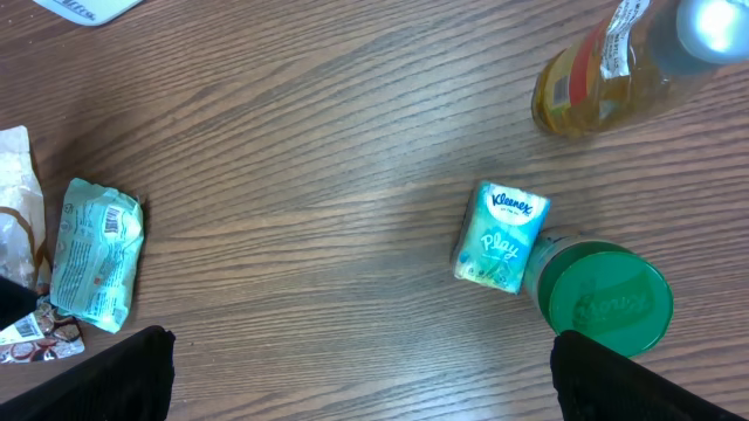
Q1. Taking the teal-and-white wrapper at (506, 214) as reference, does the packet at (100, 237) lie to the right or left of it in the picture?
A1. left

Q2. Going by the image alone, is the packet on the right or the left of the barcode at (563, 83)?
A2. left

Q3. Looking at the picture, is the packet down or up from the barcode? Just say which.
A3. down

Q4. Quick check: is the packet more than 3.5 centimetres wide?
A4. yes

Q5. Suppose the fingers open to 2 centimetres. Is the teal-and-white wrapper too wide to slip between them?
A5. yes

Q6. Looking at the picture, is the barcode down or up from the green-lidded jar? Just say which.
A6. up

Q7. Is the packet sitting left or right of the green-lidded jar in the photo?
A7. left

